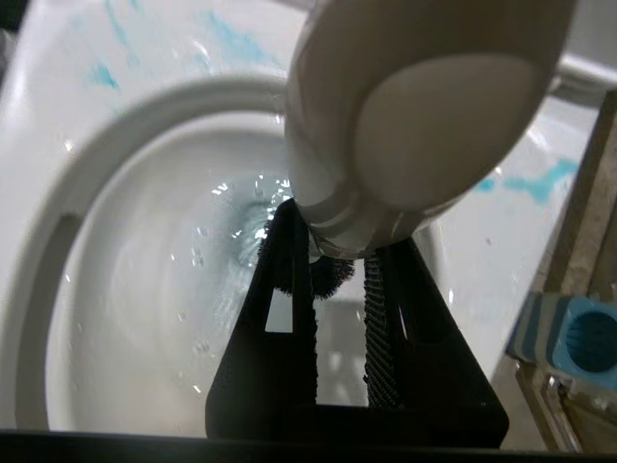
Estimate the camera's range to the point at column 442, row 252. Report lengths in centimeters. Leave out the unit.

29

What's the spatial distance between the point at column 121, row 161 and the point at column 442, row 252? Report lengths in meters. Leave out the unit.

0.25

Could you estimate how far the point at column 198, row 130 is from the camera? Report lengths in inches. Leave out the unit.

14

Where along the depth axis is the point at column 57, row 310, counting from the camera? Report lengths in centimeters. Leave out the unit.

32

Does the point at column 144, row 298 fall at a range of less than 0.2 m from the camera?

No

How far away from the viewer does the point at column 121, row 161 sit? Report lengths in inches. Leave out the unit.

13

